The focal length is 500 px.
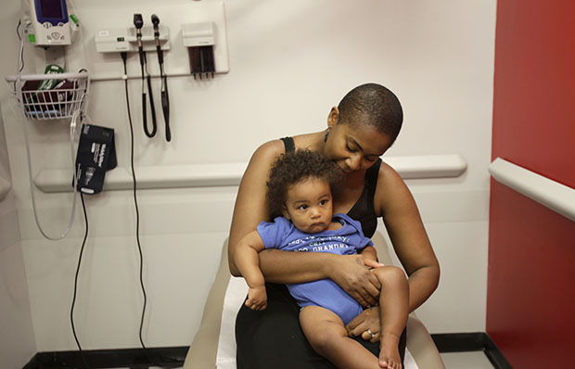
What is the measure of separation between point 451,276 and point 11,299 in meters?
2.02

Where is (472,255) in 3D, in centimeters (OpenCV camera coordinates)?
(87, 33, 232)

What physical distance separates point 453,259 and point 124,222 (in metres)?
1.54

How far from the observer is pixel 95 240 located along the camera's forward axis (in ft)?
7.56

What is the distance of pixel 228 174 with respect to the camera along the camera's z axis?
2.18 metres

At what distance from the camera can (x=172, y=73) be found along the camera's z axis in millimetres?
2139

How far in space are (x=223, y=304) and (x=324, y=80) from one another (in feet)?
3.43

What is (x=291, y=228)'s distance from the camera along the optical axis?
4.47ft

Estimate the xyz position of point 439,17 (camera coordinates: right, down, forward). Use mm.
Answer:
(646, -713, 2109)

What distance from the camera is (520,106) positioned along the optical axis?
194 centimetres

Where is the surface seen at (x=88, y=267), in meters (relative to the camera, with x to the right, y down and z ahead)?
(-0.94, 0.39, 2.34)

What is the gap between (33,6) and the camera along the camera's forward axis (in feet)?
6.36

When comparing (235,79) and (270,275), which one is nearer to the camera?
(270,275)

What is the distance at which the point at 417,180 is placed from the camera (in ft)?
7.31

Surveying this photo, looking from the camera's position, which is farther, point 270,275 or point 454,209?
point 454,209

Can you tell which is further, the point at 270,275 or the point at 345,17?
the point at 345,17

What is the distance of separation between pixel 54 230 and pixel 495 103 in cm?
206

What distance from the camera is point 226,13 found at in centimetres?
211

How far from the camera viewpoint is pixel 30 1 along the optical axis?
195 cm

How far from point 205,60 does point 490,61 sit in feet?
4.03

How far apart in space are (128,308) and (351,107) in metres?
1.67
